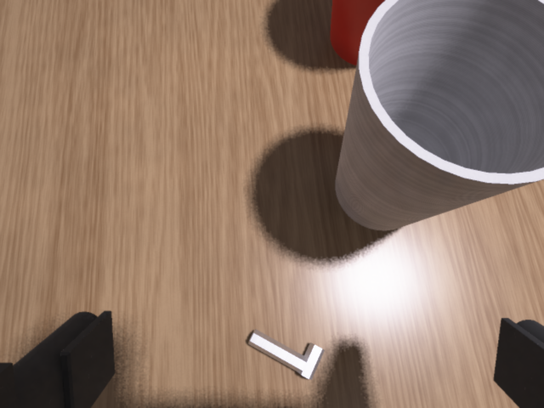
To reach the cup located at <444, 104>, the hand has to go right.
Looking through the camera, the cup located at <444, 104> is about 16.7 cm away.
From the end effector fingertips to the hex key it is 8.3 cm.
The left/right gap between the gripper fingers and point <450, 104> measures 7.4 cm right.
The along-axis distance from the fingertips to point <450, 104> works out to 7.8 cm.
